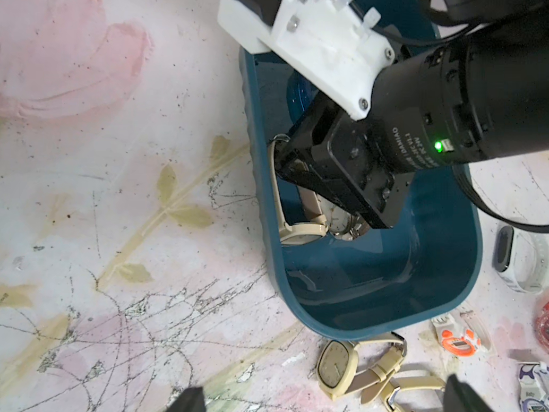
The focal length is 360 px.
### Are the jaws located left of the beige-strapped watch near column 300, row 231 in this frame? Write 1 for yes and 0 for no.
0

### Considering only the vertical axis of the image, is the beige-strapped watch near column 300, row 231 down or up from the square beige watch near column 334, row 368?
Up.

